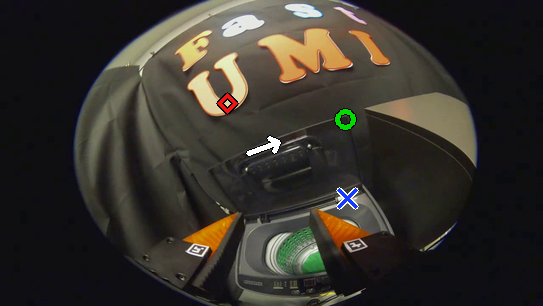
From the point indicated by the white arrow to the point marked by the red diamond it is 46.1cm.
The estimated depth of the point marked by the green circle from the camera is 28.6cm.
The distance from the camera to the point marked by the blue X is 34.2cm.
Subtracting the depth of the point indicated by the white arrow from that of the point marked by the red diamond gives 28.9cm.
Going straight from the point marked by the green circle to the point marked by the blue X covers 24.3cm.
